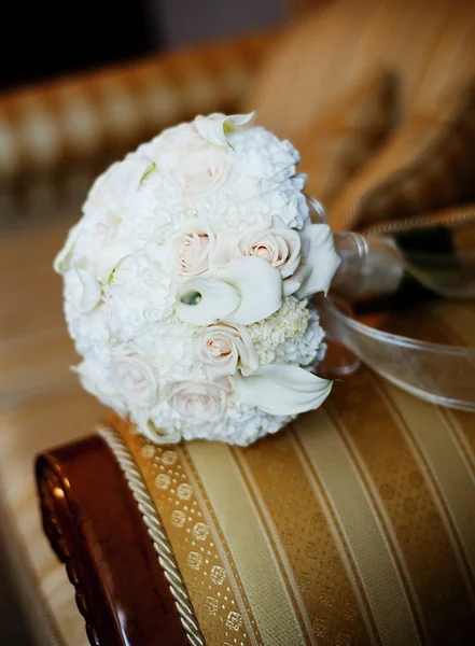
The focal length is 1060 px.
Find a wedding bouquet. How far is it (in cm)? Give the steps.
Position in the image: (200, 285)
Edge pixels: (200, 117), (200, 437)
Size in the image = 437 - 117 = 320 px
Real size: about 22.0 cm
Distance from the camera = focal length * real size / size in the image = 1060 * 22.0 / 320 = 72.9 cm
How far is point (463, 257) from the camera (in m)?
0.93
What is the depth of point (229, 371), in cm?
70.8
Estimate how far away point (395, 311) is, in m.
0.91
